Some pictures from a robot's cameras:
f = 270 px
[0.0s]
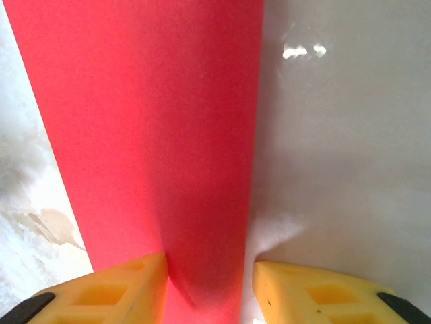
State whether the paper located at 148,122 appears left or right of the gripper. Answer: left
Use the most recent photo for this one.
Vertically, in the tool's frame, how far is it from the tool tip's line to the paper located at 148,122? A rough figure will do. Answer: up 52 mm
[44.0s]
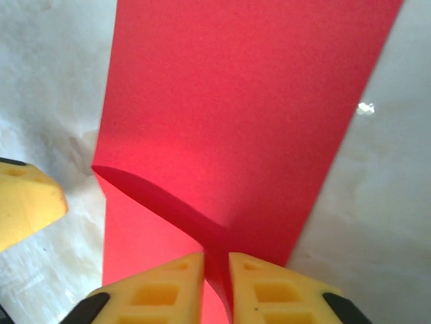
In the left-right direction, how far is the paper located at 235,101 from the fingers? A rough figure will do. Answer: right 5 mm
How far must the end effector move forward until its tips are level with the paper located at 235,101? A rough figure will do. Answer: 14 mm
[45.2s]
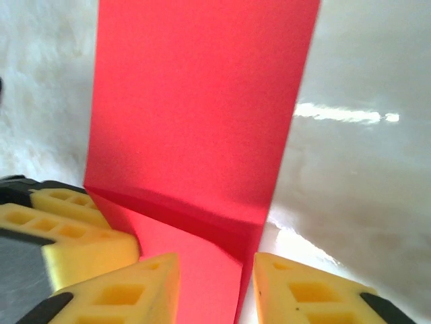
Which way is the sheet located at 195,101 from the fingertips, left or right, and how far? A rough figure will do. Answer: left 9 mm
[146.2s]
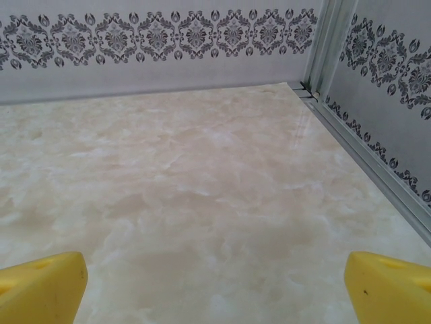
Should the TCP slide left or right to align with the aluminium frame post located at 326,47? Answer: right
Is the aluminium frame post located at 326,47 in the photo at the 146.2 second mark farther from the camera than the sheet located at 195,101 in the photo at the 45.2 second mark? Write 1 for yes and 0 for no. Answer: 1
